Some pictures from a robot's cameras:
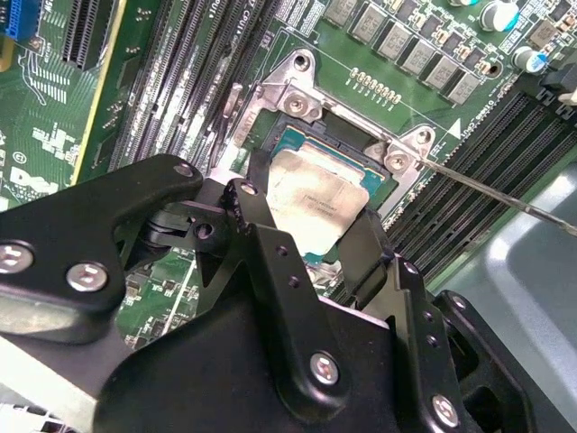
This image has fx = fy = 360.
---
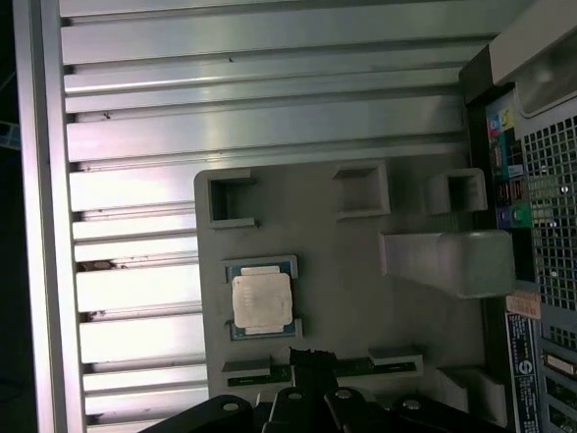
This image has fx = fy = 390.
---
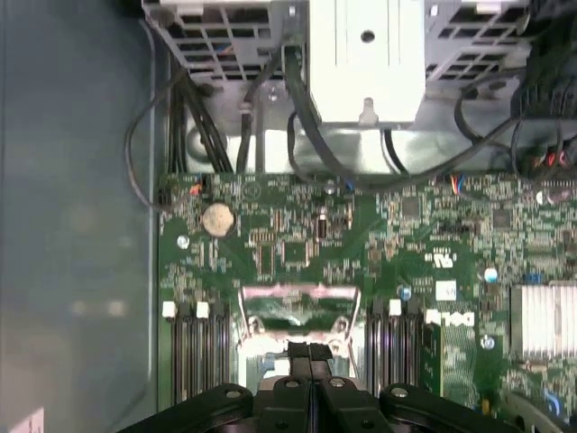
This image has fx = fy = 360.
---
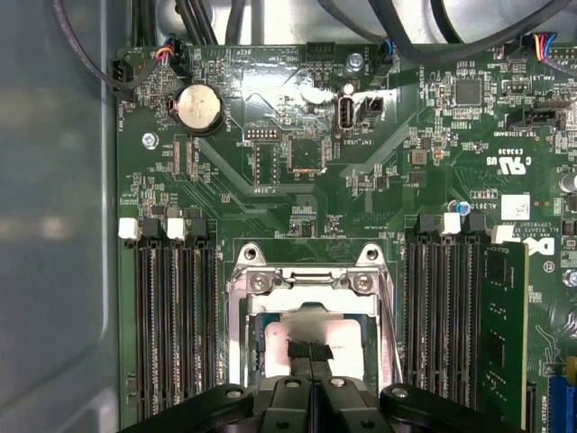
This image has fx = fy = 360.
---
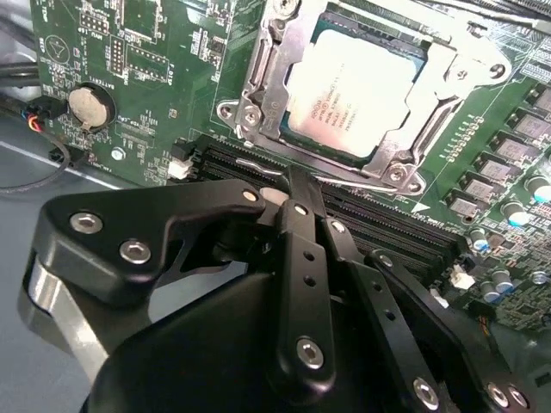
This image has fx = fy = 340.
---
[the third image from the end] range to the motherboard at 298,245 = 231 mm
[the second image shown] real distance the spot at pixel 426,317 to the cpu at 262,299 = 129 mm
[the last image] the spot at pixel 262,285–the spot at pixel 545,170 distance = 135 mm
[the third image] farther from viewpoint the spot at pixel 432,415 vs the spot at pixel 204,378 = the spot at pixel 204,378
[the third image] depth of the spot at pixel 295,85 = 160 mm
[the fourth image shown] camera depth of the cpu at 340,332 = 159 mm
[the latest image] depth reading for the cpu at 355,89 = 133 mm
